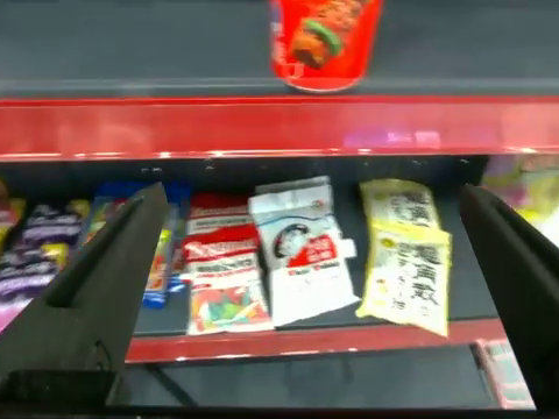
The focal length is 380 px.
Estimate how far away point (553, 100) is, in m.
0.262
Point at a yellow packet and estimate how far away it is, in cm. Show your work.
Pixel: (405, 250)
Endpoints: (367, 269), (448, 283)
Size in the image = sqrt((448 - 367)**2 + (283 - 269)**2) = 82 px
Real size ~ 12.9 cm
Distance from the camera = focal length * real size / size in the image = 380 * 12.9 / 82 = 59.8 cm
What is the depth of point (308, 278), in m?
0.601
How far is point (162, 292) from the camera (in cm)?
58.3
